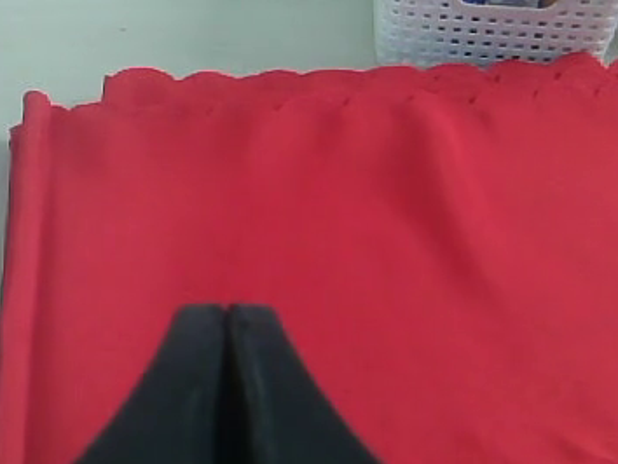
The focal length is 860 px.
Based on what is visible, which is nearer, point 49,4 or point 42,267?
point 42,267

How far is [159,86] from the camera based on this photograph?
453 mm

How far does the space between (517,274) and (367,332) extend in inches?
2.92

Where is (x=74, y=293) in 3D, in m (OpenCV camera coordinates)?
(-0.094, 0.025, 0.342)

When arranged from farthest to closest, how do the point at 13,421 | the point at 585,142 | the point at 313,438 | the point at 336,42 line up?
the point at 336,42
the point at 585,142
the point at 13,421
the point at 313,438

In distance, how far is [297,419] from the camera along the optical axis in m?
0.09

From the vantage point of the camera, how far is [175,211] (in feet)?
1.27

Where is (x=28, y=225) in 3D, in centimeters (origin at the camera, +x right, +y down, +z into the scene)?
(-12.0, -0.2, 36.0)

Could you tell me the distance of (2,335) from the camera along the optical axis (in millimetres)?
319

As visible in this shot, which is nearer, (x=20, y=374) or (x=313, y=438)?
(x=313, y=438)

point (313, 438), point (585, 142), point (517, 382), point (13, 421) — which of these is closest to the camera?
point (313, 438)

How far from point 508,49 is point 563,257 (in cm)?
15.9

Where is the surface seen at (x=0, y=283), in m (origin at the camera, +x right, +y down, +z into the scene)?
(-0.131, 0.022, 0.360)

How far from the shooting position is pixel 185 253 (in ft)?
1.21

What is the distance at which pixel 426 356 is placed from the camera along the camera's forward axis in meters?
0.34

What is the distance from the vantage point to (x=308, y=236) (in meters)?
0.38

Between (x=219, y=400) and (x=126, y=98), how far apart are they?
36.9 cm

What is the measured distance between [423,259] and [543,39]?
0.606 feet

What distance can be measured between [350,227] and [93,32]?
0.24 meters

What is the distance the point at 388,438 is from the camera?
31.2 centimetres

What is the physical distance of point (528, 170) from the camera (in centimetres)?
42.9

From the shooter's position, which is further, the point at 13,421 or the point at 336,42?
the point at 336,42

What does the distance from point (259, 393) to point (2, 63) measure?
453mm
